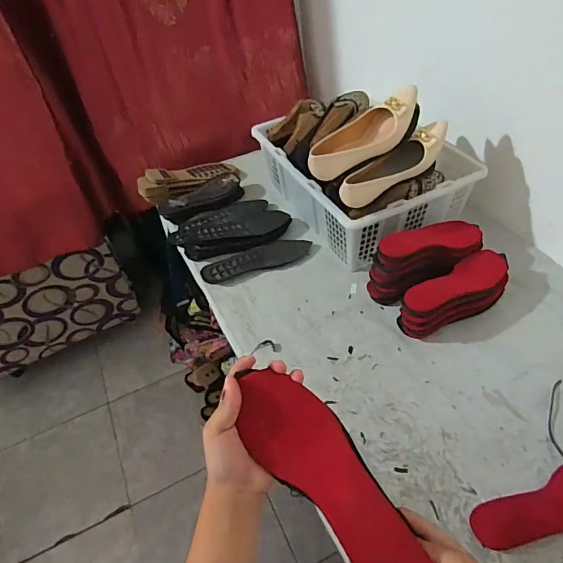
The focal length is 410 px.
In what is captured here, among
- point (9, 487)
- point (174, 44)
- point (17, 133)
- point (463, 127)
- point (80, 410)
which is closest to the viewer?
point (463, 127)

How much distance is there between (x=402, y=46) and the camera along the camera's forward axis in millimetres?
1134

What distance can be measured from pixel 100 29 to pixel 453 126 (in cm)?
98.6

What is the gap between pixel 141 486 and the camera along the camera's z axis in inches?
53.60

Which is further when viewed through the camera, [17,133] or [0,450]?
[0,450]

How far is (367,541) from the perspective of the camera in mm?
349

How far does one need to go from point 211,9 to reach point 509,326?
1177 millimetres

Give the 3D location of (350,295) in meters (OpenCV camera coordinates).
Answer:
(0.144, 0.029, 0.868)

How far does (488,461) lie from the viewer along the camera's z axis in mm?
614

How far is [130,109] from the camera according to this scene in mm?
1284

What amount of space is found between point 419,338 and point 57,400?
4.814 ft

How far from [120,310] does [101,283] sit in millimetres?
192

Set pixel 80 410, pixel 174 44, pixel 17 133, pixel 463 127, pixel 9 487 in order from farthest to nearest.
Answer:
pixel 80 410
pixel 9 487
pixel 174 44
pixel 17 133
pixel 463 127

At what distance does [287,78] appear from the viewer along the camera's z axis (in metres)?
1.39

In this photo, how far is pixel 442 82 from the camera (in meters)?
1.06

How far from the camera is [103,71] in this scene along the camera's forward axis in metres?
1.20

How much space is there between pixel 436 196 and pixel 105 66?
1002mm

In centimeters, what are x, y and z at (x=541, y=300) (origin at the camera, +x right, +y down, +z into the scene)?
(51.6, 3.7, 82.2)

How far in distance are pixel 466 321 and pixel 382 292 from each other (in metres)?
0.17

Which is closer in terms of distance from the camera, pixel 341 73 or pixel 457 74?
pixel 457 74

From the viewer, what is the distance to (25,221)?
1198 mm

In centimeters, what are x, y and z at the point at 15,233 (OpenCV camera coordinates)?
(-77.3, -14.0, 120.0)
